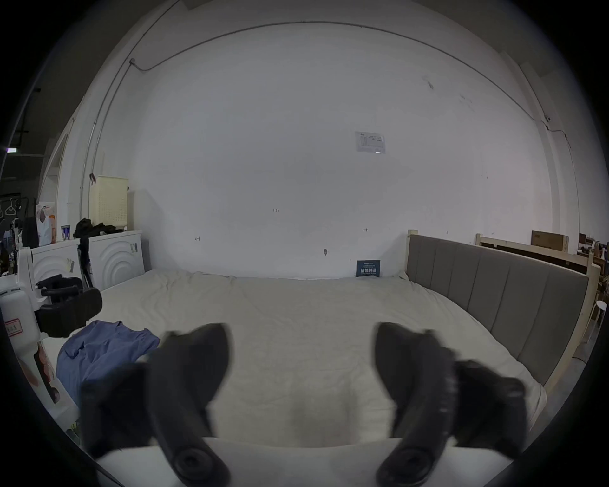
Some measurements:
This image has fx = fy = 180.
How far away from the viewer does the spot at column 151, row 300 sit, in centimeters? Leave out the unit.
66.4
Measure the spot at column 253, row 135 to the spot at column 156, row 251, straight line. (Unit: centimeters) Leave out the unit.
131.2
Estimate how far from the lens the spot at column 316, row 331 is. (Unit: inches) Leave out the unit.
23.0
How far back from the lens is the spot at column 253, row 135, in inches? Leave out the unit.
44.5
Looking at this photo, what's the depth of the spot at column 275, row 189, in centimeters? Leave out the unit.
118.0
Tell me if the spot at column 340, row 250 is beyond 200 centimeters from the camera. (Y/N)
N
